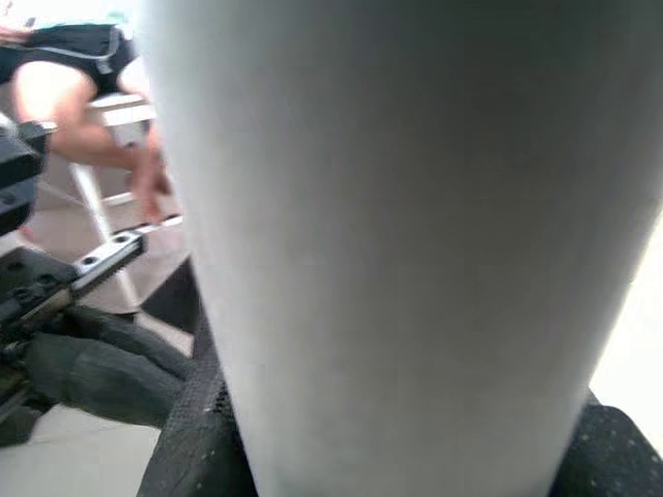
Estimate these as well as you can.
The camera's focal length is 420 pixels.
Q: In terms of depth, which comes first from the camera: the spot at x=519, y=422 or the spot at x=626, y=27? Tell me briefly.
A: The spot at x=626, y=27 is closer.
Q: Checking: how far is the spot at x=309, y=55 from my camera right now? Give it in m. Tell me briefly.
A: 0.04 m or so.
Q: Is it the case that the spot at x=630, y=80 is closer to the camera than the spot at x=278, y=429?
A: yes
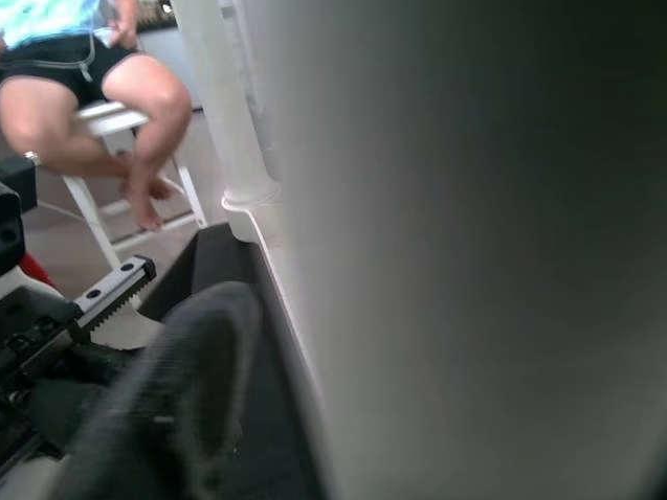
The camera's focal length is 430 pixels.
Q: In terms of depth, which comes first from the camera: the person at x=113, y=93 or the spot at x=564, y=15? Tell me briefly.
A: The spot at x=564, y=15 is closer.
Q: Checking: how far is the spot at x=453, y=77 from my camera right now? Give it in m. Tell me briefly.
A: 0.10 m or so.
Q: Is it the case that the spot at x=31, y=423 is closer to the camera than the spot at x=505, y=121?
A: no
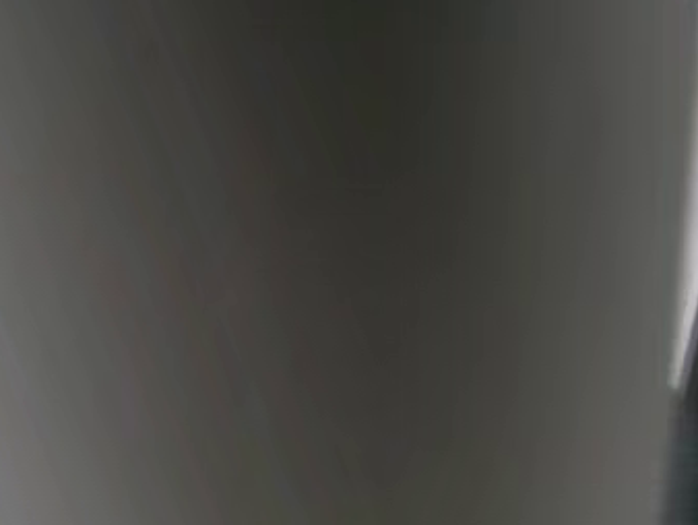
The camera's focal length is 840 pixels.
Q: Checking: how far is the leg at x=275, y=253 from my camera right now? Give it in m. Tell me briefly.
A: 0.05 m or so.
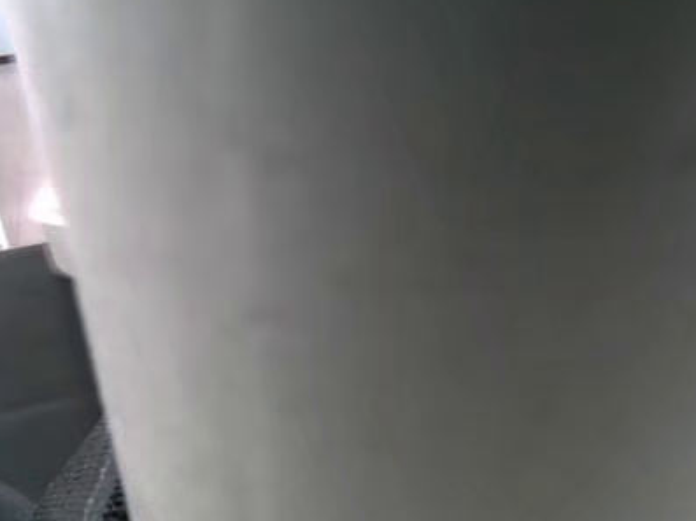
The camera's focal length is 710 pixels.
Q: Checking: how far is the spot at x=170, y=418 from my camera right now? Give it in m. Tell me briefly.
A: 0.06 m or so.
